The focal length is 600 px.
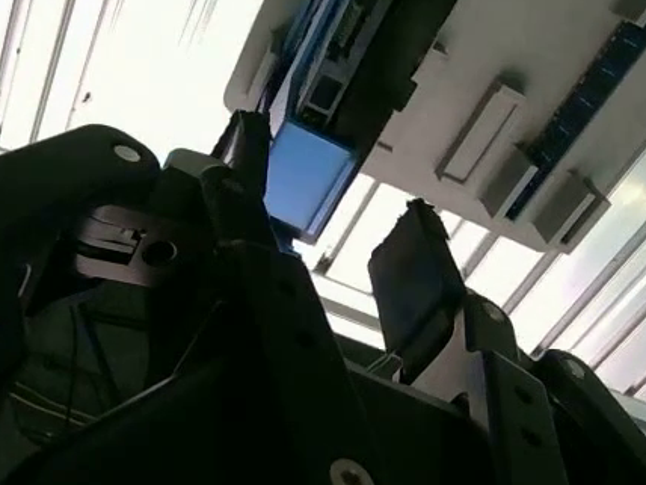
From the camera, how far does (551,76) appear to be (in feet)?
0.982

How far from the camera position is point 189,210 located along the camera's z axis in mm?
106

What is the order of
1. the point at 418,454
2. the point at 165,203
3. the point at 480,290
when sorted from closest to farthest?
1. the point at 418,454
2. the point at 165,203
3. the point at 480,290

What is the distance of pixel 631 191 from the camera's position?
0.345 meters

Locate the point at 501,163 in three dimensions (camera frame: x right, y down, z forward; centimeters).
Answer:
(9.4, -4.2, 32.1)

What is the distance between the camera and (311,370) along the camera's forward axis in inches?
2.99

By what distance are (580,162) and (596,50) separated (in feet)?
0.195

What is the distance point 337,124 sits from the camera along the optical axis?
0.503 ft

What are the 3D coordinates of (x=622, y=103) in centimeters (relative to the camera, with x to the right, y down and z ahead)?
(15.2, -7.1, 30.9)

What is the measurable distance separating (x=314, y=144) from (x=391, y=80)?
0.97 inches

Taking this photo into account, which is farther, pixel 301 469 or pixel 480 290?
pixel 480 290

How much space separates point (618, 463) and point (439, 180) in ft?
0.744

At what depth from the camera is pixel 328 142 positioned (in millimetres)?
152

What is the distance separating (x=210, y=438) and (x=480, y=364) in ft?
0.159

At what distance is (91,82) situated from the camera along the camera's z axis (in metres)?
0.300

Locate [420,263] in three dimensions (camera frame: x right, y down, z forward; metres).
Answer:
(0.022, 0.005, 0.138)

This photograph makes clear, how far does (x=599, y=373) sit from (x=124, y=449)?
0.414m

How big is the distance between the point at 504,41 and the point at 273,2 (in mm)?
112

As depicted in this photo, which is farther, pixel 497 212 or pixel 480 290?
pixel 480 290

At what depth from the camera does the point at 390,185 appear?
0.330 metres

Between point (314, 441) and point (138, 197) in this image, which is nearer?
point (314, 441)

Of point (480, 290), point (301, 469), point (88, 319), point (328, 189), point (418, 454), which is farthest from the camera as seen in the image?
point (88, 319)

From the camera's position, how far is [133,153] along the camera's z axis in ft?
0.337
